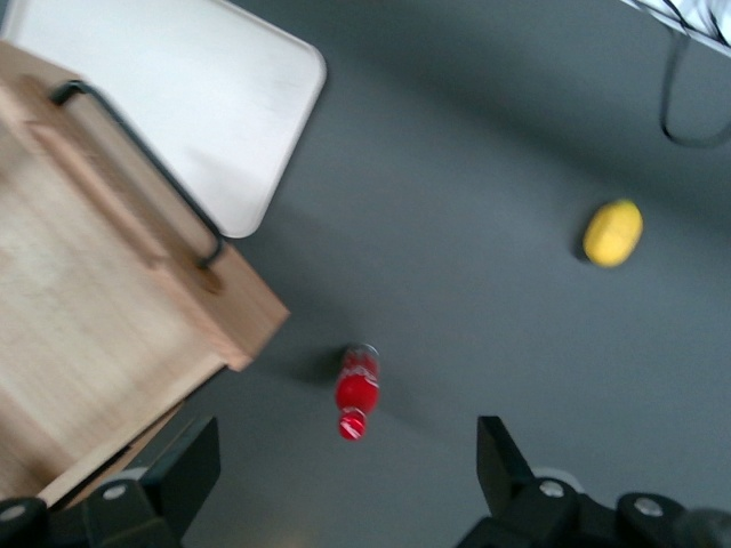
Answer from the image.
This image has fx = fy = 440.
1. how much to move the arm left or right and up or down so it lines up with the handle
20.6 centimetres left and 16.5 centimetres up.
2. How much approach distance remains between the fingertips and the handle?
About 17.8 centimetres.
